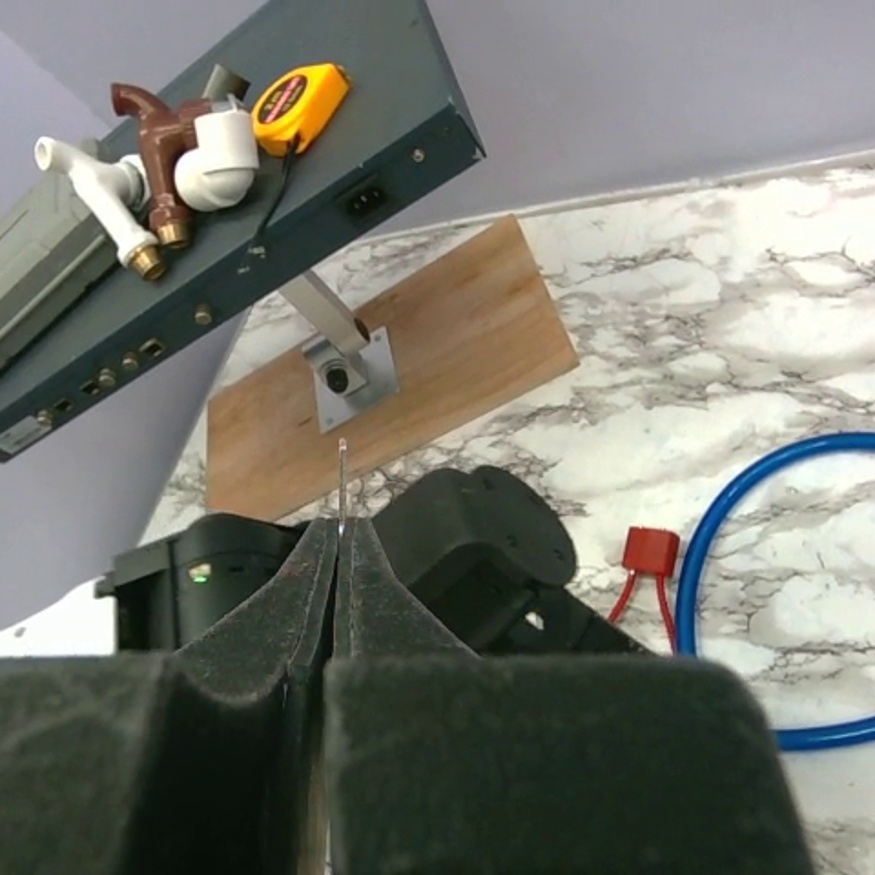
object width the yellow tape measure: 6 cm
